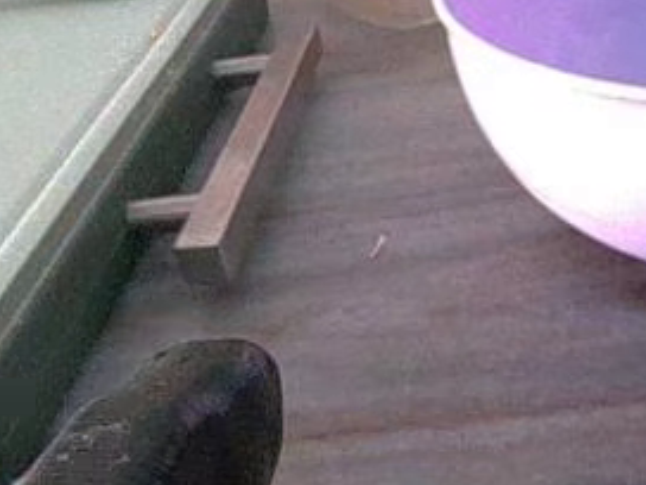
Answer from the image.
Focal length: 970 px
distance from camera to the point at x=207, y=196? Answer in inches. about 9.9 inches
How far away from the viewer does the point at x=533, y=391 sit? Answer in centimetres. about 18.8 centimetres
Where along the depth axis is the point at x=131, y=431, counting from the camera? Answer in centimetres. about 7.6 centimetres
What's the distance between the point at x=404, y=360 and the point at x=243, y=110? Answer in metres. about 0.117 metres
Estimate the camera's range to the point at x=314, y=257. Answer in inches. about 9.6 inches
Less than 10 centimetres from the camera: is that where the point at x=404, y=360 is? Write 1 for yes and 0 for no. 0
